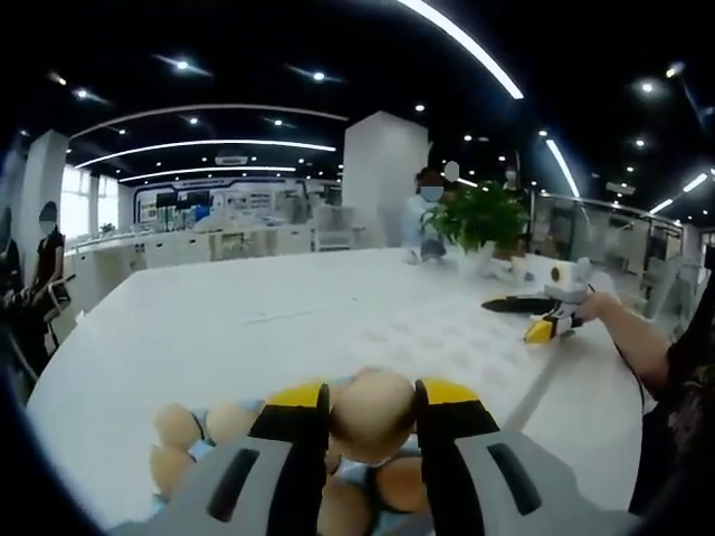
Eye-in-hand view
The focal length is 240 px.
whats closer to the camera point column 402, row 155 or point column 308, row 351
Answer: Point column 308, row 351
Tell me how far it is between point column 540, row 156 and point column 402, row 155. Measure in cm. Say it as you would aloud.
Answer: Two hundred ninety-four centimetres
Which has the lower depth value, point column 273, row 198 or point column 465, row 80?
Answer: Point column 465, row 80
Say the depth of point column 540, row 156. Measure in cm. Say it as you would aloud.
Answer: Three hundred thirty-four centimetres
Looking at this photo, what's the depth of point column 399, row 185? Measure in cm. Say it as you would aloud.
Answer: Three hundred thirty-eight centimetres
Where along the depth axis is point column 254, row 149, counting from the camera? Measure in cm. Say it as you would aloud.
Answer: Four hundred sixty-seven centimetres
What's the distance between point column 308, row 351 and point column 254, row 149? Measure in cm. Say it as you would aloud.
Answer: Five hundred ninety-five centimetres
